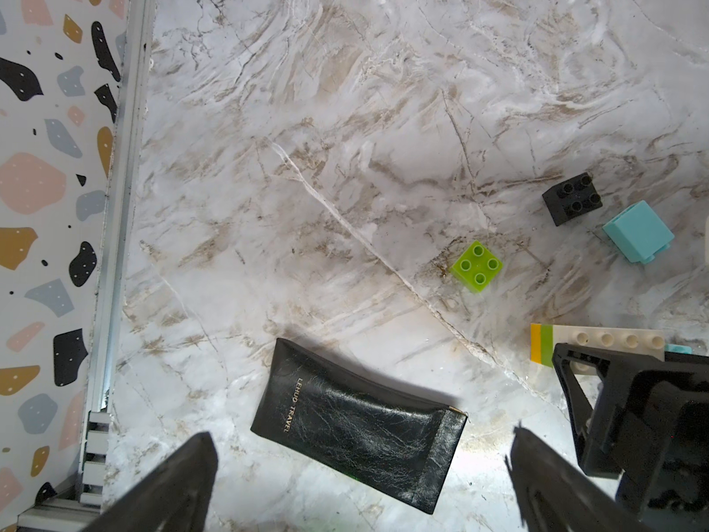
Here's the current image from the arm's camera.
(1) I'd like the distance from the camera to the black pouch located at column 357, row 428. Measure in cm.
Solution: 25.1cm
(2) Quick one: depth of pixel column 532, row 490, in cm?
Solution: 7.8cm
(3) Guess how far pixel column 331, row 105 is from the lens. Measure in cm.
Solution: 31.3cm
(4) Camera-to-pixel column 311, row 424 range, in cm?
Solution: 25.7cm
(5) Where along the depth axis is pixel column 692, row 466, counting from the camera, in cm?
Solution: 11.6cm
(6) What depth does the camera see pixel column 276, row 45 at, in cm?
Solution: 32.9cm
